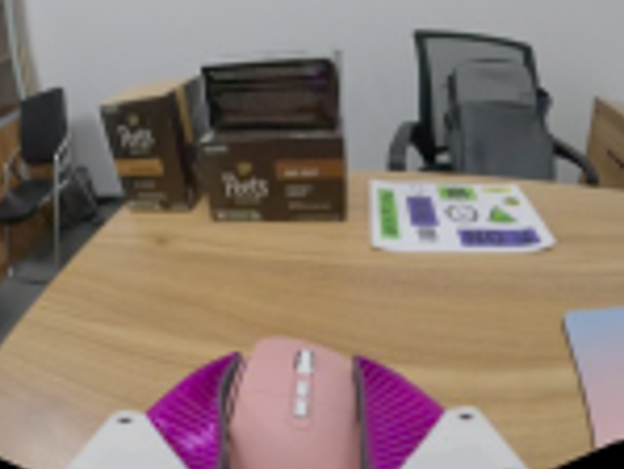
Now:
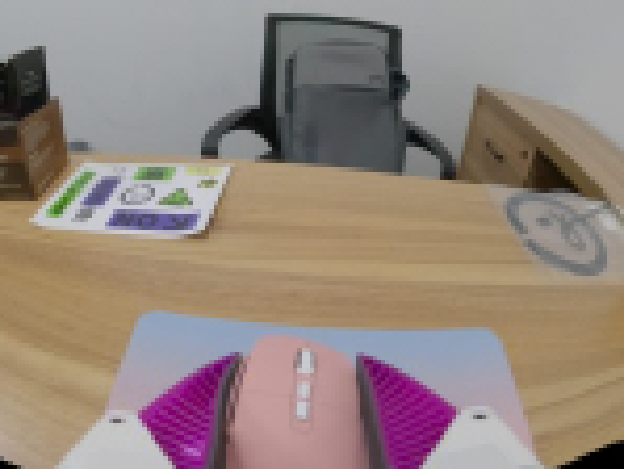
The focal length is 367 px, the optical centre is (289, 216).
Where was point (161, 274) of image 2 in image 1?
[545, 282]
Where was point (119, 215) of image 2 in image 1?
[465, 233]
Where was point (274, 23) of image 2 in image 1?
[421, 40]
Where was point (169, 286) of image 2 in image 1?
[559, 291]
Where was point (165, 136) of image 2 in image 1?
hidden
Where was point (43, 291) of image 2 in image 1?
[458, 315]
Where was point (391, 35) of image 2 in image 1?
[524, 52]
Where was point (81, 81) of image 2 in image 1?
hidden
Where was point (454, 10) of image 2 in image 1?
[557, 23]
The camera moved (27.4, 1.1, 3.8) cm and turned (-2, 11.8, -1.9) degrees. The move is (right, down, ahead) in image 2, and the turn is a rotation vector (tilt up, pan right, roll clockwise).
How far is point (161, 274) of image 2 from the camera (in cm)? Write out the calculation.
In image 1: (545, 282)
Lens distortion: too large to triangulate
Depth by eye ≈ 27.8 cm
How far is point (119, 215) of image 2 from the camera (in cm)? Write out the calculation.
In image 1: (465, 233)
Lens distortion: too large to triangulate
Depth by eye ≈ 33.7 cm
